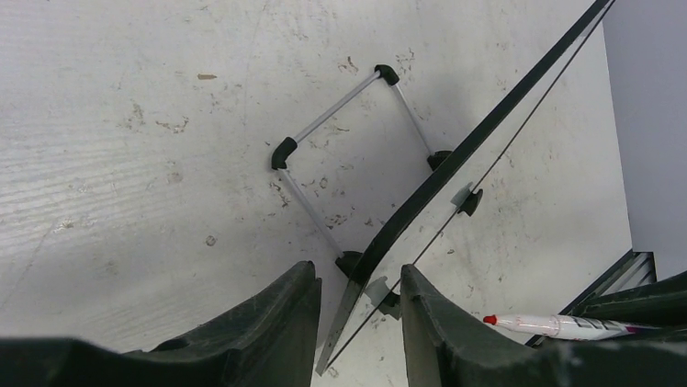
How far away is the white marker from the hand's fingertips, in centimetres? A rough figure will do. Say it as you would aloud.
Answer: nine centimetres
